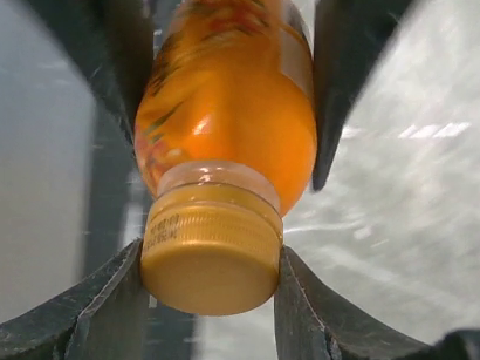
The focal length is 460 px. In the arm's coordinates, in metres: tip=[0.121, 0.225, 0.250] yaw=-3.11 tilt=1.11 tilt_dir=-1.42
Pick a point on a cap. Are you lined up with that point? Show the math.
Cap: pixel (213, 235)
Spot straight below the gripper: (209, 255)
Offset right in the picture ≈ 0.010 m
Offset up in the picture ≈ 0.002 m
Picture right, in the arm's axes = (cos(yaw), sin(yaw)) = (cos(-3.11), sin(-3.11)) = (-1.000, -0.032)
Picture up, in the arm's axes = (-sin(yaw), cos(yaw)) = (0.032, -1.000)
Move = offset right × picture right + offset up × picture up = 0.010 × (-1.000, -0.032) + 0.002 × (0.032, -1.000) = (-0.010, -0.002) m
New position = tip + move = (0.121, 0.225) + (-0.010, -0.002) = (0.111, 0.223) m
Length of the move = √((-0.010)² + (-0.002)²) = 0.010 m
Lined up (within 0.02 m)? 0.010 < 0.02, so yes
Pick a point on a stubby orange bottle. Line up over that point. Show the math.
Stubby orange bottle: pixel (226, 129)
Spot straight below the gripper: (209, 255)
Offset right in the picture ≈ 0.011 m
Offset up in the picture ≈ 0.034 m
Picture right, in the arm's axes = (cos(yaw), sin(yaw)) = (cos(-3.11), sin(-3.11)) = (-1.000, -0.032)
Picture up, in the arm's axes = (-sin(yaw), cos(yaw)) = (0.032, -1.000)
Move = offset right × picture right + offset up × picture up = 0.011 × (-1.000, -0.032) + 0.034 × (0.032, -1.000) = (-0.010, -0.034) m
New position = tip + move = (0.121, 0.225) + (-0.010, -0.034) = (0.111, 0.191) m
Length of the move = √((-0.010)² + (-0.034)²) = 0.035 m
Lined up before moving (within 0.02 m)? 0.035 ≥ 0.02, so no
